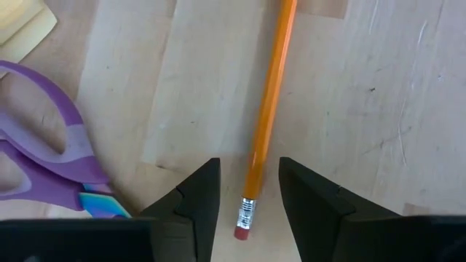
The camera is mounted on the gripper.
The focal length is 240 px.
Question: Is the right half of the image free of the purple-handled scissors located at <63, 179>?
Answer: yes

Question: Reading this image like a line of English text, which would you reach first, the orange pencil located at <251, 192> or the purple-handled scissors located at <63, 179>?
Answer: the purple-handled scissors

